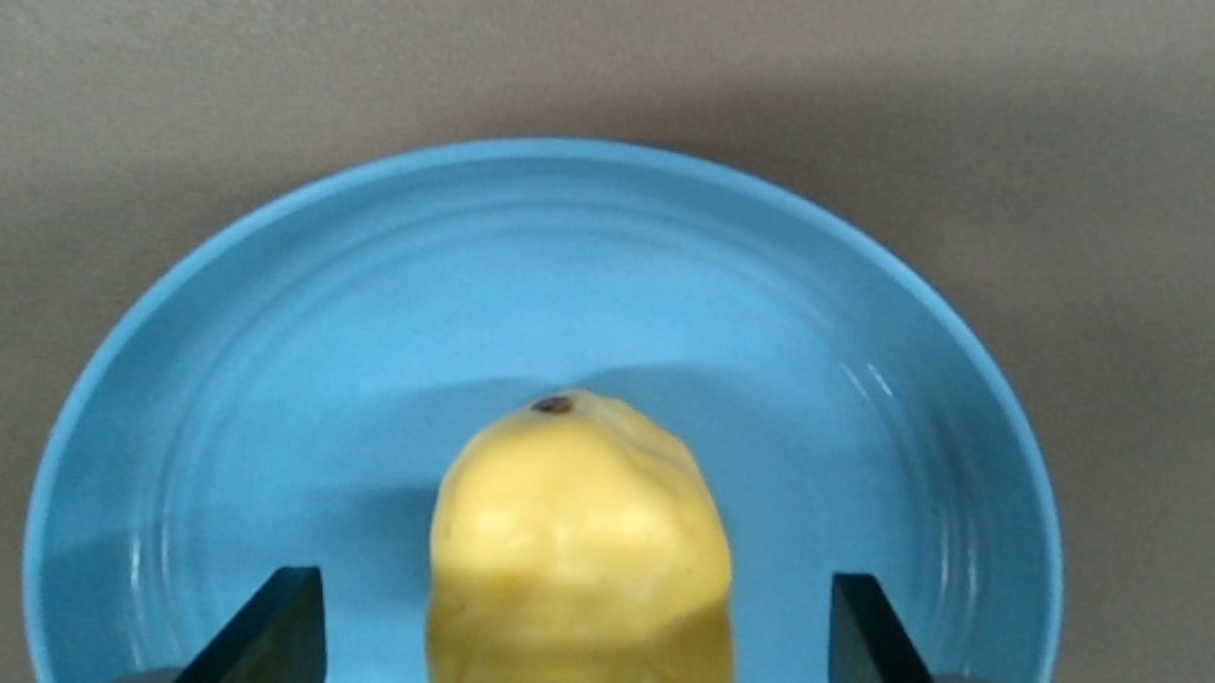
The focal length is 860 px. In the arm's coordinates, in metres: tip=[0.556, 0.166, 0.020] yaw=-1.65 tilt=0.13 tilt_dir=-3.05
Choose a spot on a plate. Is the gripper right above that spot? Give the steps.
Plate: pixel (272, 417)
Going straight down, the gripper lands at: (585, 590)
Error right in the image: about -0.060 m
Error up in the image: about 0.032 m
Image right, in the arm's axes = (cos(yaw), sin(yaw)) = (cos(-1.65), sin(-1.65)) = (-0.079, -0.997)
Image up, in the arm's axes = (-sin(yaw), cos(yaw)) = (0.997, -0.079)
Move = error right * image right + error up * image up = -0.060 * (-0.079, -0.997) + 0.032 * (0.997, -0.079) = (0.037, 0.057) m
New position = tip + move = (0.556, 0.166) + (0.037, 0.057) = (0.593, 0.223) m
Length of the move = sqrt(0.037^2 + 0.057^2) = 0.068 m
Lined up (within 0.02 m)? 0.068 >= 0.02, so no
